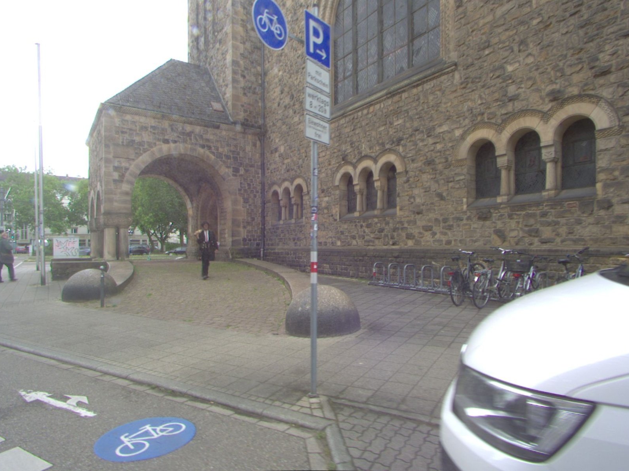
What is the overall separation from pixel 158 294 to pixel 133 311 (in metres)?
1.97

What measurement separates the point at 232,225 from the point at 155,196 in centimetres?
5891

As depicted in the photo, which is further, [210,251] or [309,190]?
[309,190]

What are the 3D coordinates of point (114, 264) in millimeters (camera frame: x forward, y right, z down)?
(14375, -7497, 1044)

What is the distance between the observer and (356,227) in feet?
44.4

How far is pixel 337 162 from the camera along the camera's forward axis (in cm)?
1452

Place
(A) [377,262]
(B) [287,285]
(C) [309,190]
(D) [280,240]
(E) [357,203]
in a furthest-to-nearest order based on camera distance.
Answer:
(D) [280,240] → (C) [309,190] → (E) [357,203] → (A) [377,262] → (B) [287,285]

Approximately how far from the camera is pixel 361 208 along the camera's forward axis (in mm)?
13689

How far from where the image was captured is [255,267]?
15.8 metres

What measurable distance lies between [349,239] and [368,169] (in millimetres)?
2454

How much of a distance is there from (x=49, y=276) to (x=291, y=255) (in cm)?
1020

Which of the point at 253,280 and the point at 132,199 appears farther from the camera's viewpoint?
the point at 132,199

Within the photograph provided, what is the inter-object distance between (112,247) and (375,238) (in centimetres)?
1056

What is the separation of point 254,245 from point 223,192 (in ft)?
9.64

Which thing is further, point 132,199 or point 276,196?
point 276,196

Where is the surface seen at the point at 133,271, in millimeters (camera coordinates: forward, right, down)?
(13035, -6152, 1163)

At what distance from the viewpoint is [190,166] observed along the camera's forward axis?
1987cm

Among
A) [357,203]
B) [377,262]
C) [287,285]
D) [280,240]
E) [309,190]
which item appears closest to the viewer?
[287,285]

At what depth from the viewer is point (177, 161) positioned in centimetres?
1959

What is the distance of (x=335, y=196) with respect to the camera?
47.9ft

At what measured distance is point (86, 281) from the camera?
975cm

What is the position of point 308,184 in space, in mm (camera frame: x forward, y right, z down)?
(16110, -263, -2057)

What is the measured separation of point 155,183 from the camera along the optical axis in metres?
64.0
